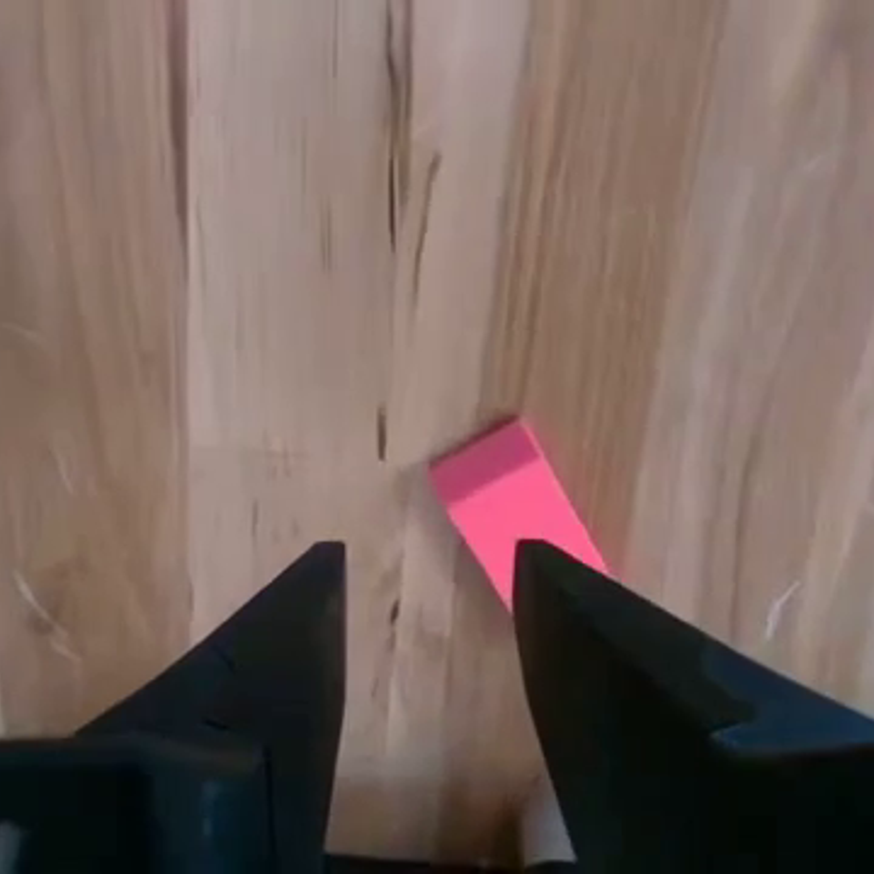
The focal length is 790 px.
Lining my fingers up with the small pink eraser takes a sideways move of 1.5 centimetres right.
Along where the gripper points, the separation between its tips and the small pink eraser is 4.2 centimetres.
